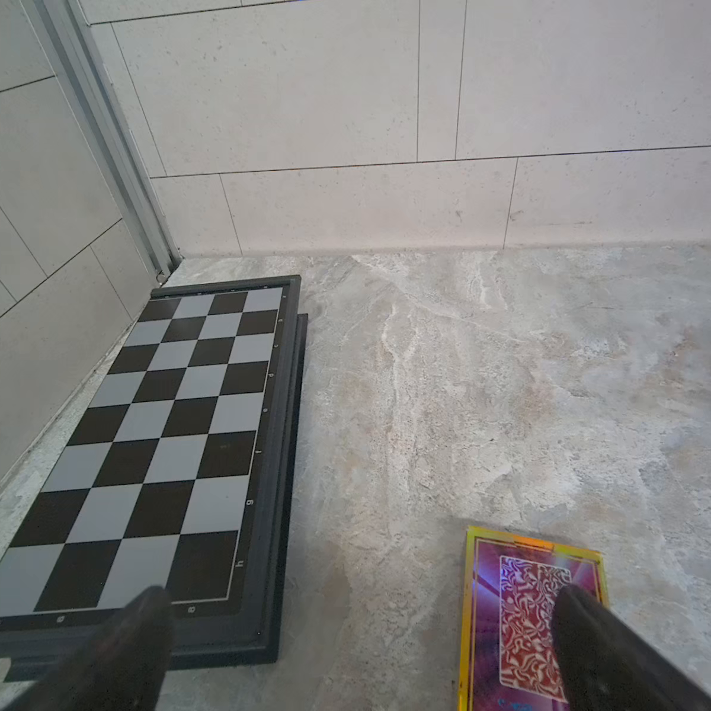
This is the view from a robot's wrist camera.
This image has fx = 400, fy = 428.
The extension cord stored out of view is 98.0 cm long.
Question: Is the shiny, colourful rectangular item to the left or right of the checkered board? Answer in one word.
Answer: Right

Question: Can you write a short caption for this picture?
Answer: A folded chessboard and a shiny patterned item rest on a grey stone-look surface beside pale panelled walls.

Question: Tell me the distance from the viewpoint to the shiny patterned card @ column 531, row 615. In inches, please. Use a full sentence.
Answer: The distance from the camera to the shiny patterned card @ column 531, row 615 is 6.4 inches.

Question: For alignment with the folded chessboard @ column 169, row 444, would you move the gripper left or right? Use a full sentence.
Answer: Relative to my fingers, the folded chessboard @ column 169, row 444 is on my left.

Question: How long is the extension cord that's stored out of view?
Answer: 98.0 cm

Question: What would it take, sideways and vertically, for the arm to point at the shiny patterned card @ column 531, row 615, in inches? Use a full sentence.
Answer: Pointing the fingers straight at the shiny patterned card @ column 531, row 615 calls for a shift of 2.6 inches right and 2.8 inches down.

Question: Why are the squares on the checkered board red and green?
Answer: They aren't red and green; the squares are black and light grey.

